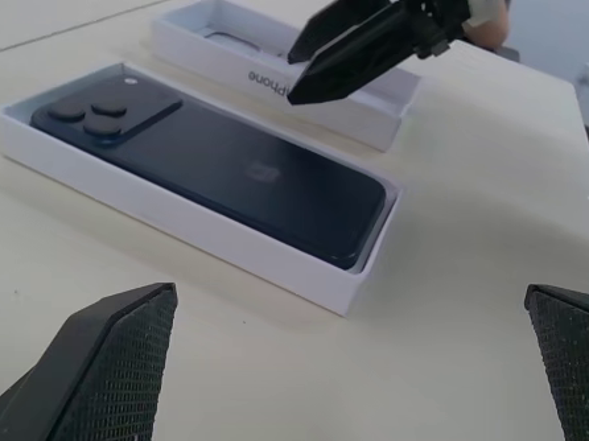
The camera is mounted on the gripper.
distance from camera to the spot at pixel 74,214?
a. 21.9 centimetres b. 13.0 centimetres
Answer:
a
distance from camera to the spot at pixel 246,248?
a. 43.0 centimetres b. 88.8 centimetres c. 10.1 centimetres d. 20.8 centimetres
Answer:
d
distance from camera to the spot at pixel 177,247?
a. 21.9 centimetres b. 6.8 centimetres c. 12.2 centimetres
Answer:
a
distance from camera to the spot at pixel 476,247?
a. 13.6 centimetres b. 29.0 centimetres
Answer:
b
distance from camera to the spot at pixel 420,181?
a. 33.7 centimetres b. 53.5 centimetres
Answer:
a
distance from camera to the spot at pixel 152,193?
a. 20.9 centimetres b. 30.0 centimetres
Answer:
a
